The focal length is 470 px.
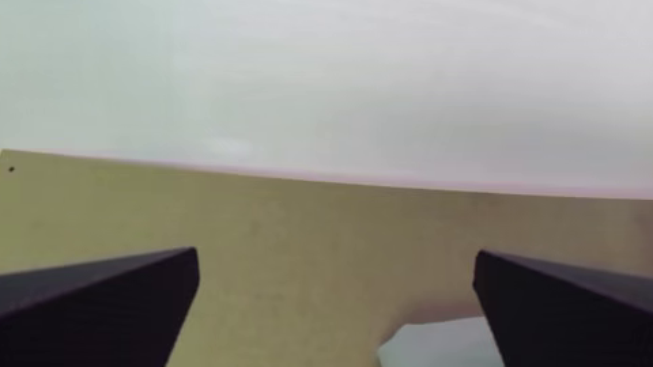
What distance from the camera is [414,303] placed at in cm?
47.5

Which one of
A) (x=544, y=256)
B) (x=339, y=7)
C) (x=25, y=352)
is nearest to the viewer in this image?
(x=25, y=352)

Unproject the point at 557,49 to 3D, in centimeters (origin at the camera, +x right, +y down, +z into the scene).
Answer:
(24.6, -13.9, 44.5)

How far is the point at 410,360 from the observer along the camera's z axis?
1.411 feet

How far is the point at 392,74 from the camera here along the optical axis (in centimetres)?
45.3

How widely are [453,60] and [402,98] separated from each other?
6.8 centimetres

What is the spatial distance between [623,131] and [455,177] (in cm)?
25.9

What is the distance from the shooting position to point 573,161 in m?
0.597

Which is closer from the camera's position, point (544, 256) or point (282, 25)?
point (282, 25)

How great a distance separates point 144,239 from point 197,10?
229 millimetres

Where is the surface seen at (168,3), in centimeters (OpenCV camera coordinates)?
(-13.7, -15.1, 36.5)

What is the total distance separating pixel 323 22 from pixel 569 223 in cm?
44.3

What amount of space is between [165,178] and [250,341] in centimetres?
20.2

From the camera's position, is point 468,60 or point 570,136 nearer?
point 468,60

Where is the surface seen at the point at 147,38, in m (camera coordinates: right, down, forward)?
(-0.163, -0.128, 0.390)

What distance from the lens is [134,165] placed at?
19.46 inches

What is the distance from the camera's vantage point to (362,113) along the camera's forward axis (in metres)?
0.490

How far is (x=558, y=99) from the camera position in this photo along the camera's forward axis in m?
0.504

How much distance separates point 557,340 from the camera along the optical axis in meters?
0.072

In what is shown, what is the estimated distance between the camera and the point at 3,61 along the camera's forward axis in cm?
38.1

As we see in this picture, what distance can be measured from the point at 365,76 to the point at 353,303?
0.740 feet

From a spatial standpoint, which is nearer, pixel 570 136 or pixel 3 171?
pixel 3 171

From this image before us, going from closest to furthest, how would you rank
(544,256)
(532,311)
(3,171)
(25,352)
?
(25,352) < (532,311) < (3,171) < (544,256)
